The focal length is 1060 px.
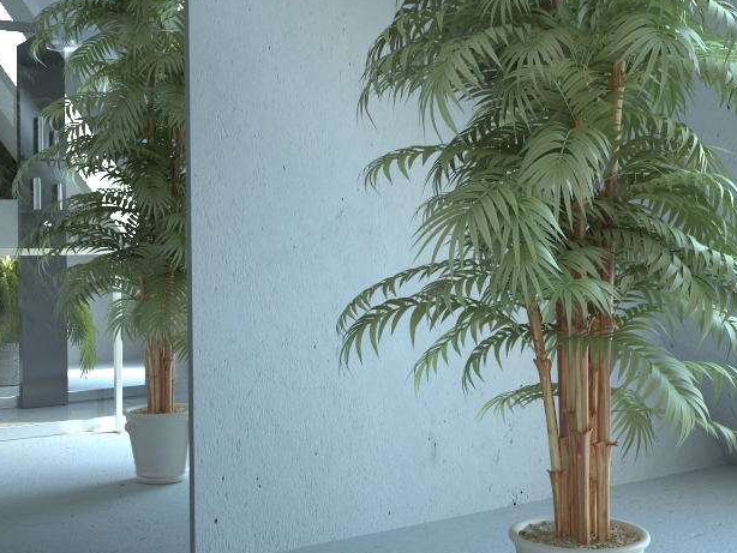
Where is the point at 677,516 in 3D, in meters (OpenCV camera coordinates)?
(0.96, 0.74, 3.35)

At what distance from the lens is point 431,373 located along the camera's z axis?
3313 millimetres

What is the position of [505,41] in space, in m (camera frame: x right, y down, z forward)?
(0.24, -0.41, 1.86)

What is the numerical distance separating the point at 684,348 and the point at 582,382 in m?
1.85

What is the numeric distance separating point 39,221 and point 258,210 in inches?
24.0

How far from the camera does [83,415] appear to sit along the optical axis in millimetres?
2701

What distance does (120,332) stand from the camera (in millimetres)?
2753

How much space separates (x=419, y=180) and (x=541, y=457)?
3.41ft

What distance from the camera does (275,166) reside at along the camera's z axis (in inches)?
118

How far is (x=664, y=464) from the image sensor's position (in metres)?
3.93

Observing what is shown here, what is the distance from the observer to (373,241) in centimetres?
318

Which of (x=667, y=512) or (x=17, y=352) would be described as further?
(x=667, y=512)

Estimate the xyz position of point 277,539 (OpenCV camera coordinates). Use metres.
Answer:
(-0.25, 0.74, 3.01)

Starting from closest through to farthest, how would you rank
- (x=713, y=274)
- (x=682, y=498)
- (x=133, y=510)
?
(x=713, y=274) → (x=133, y=510) → (x=682, y=498)

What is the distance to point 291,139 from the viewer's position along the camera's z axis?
9.88 feet

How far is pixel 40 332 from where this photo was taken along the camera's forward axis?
2634 mm

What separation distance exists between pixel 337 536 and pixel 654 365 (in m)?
1.43

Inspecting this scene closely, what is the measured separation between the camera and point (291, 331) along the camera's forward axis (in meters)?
3.02

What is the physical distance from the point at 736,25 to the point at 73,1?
5.44ft

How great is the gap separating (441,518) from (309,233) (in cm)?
101

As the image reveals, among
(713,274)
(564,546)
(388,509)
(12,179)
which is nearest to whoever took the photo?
(713,274)

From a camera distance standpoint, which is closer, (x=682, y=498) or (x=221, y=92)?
(x=221, y=92)

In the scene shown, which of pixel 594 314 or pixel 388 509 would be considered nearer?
pixel 594 314
